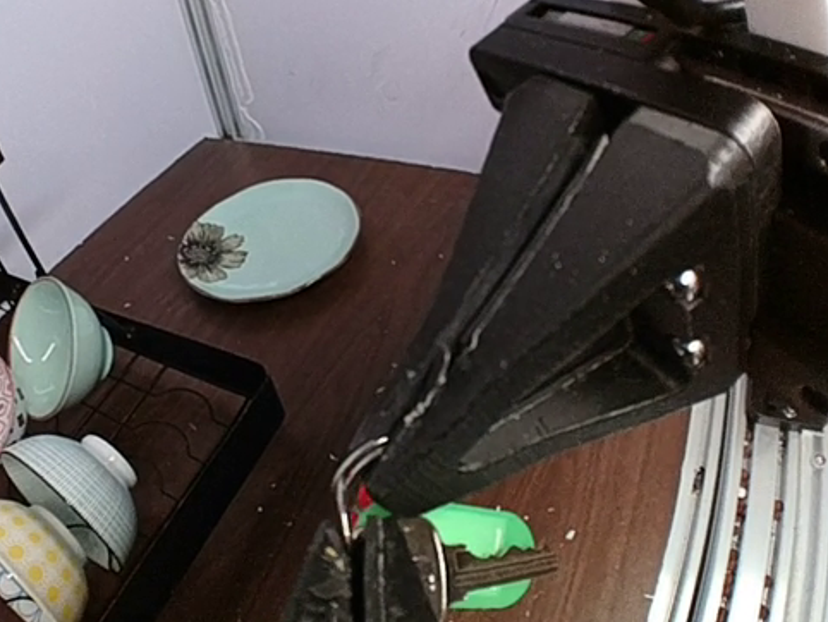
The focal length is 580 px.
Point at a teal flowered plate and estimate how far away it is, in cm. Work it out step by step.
Location: (268, 239)
Opposite edges: (186, 282), (352, 199)
Size in the image = sqrt((352 - 186)^2 + (282 - 199)^2) = 186 px
Real size ≈ 19.5 cm
Distance = focal length * real size / size in the image = 580 * 19.5 / 186 = 60.8 cm
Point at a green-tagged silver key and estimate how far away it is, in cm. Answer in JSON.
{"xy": [483, 533], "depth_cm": 10.5}
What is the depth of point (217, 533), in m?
0.37
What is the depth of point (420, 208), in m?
0.63
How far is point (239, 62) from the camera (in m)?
0.82
